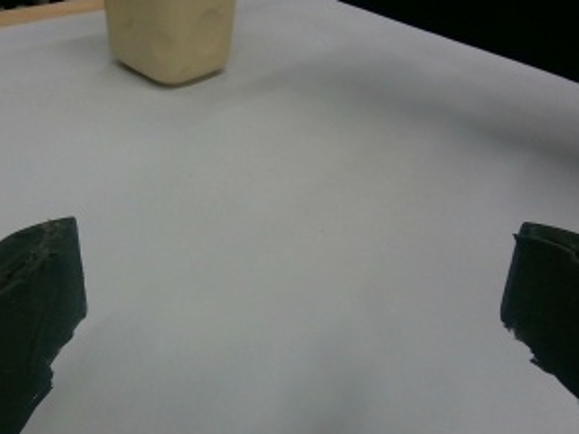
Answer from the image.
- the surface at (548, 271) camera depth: 3.1 inches
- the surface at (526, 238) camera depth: 3.3 inches
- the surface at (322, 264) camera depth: 8.7 inches
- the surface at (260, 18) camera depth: 19.7 inches
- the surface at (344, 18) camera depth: 21.8 inches
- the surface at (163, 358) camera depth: 6.5 inches
